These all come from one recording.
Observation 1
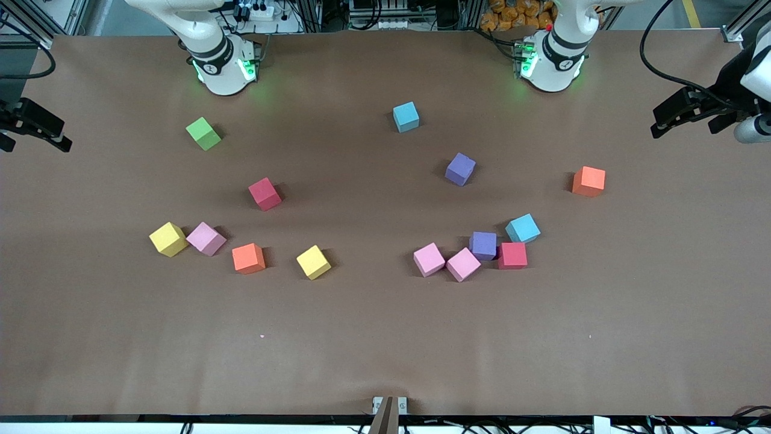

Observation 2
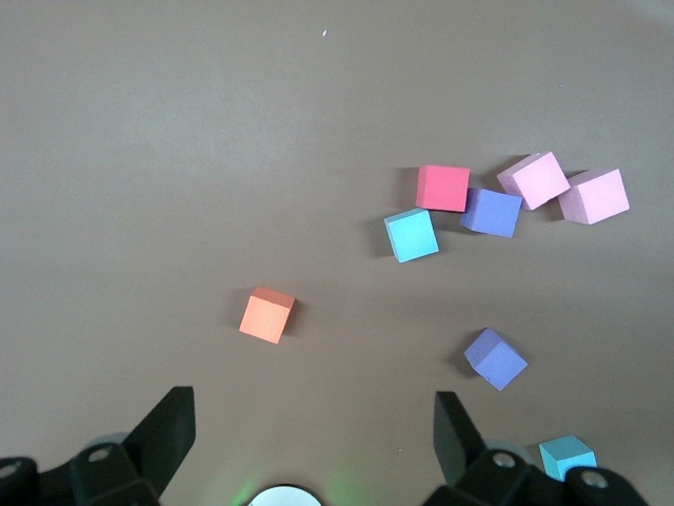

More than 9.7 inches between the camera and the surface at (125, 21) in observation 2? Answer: Yes
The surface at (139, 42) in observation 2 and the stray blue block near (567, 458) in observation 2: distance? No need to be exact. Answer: I'd say 36 inches.
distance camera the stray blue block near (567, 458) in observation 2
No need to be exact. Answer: The stray blue block near (567, 458) in observation 2 sits about 26 inches away.
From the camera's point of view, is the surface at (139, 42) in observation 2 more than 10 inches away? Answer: Yes
